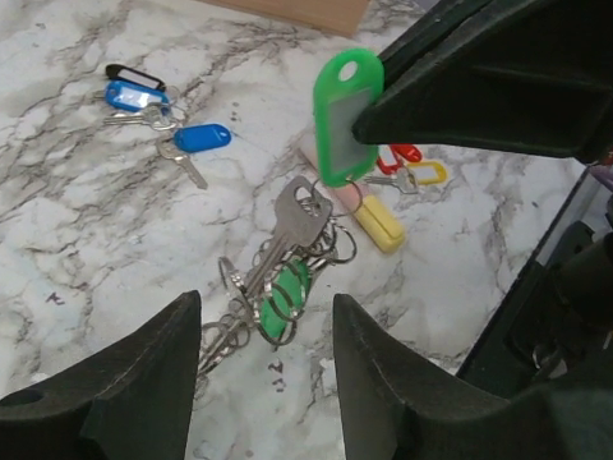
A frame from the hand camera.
Seen from the wrist camera, is moving the blue key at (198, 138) toward the green tag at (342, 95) a move to the right or to the left?
right
Would getting the blue key to the green tag involve moving it closer to the camera or farther from the camera?
closer
